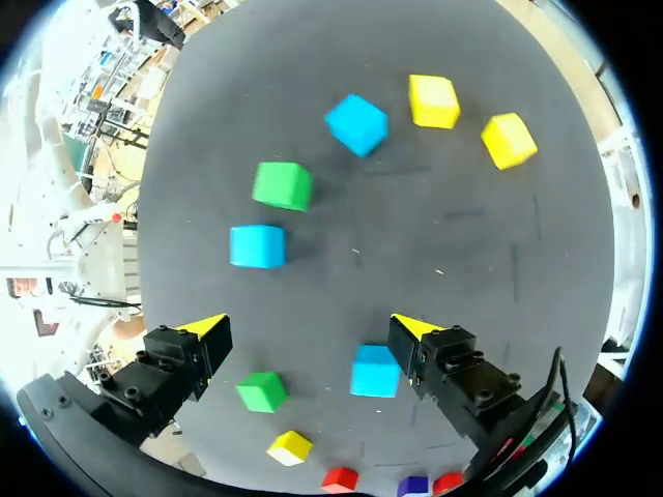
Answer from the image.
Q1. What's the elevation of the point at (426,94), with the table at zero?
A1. 2.8 centimetres.

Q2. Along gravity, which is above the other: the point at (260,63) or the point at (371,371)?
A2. The point at (371,371).

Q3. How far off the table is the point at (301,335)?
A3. 0.0 centimetres.

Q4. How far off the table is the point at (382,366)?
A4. 3.0 centimetres.

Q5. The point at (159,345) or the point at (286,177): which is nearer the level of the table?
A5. The point at (286,177).

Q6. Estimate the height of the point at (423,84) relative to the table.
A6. 2.9 centimetres.

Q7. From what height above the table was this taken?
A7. 15.9 centimetres.

